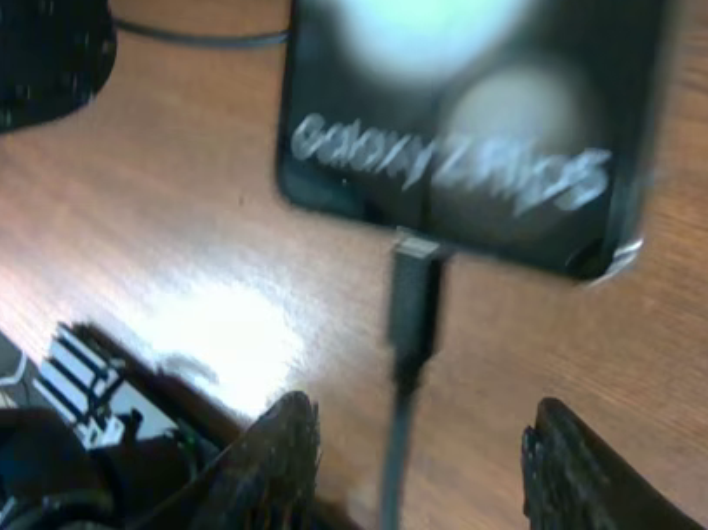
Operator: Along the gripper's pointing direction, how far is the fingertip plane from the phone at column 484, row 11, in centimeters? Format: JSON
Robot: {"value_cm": 1.9}
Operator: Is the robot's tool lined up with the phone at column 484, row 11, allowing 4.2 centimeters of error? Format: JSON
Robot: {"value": false}
